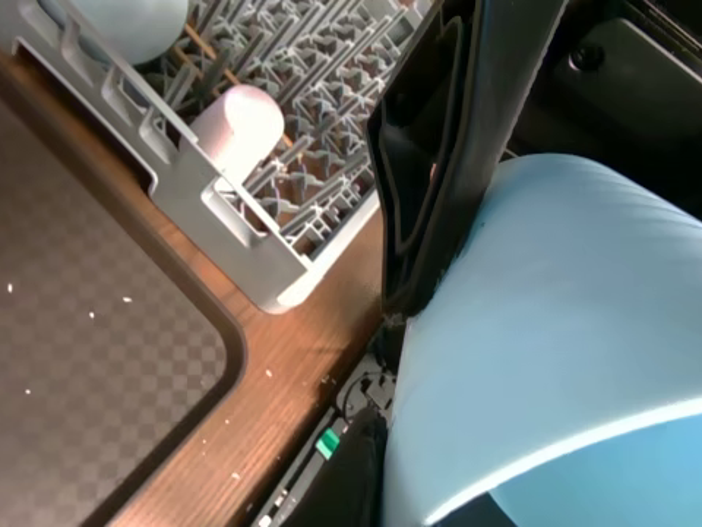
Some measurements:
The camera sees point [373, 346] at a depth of 52.3 centimeters.
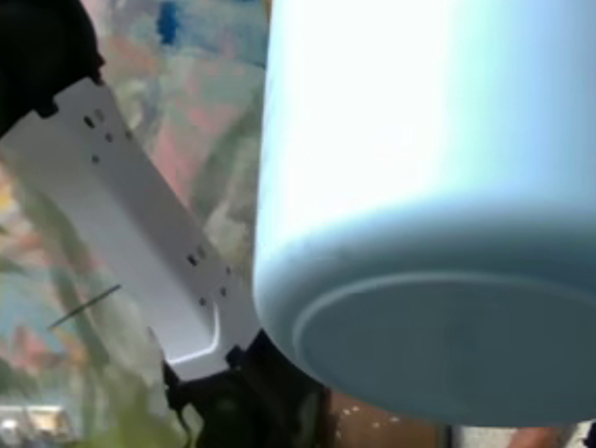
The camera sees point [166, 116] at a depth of 100.6 centimeters.
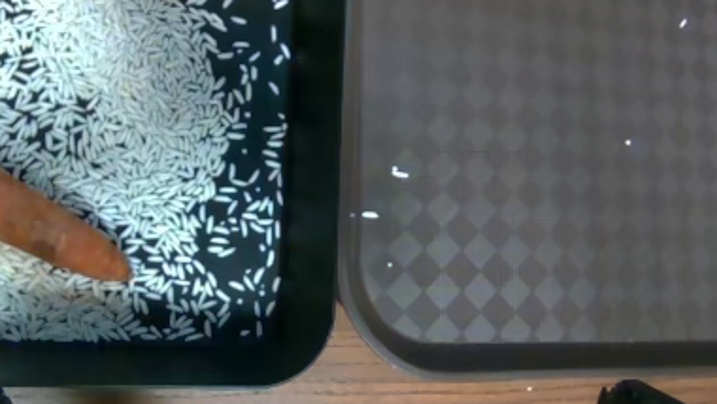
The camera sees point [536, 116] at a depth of 29.3 centimeters.
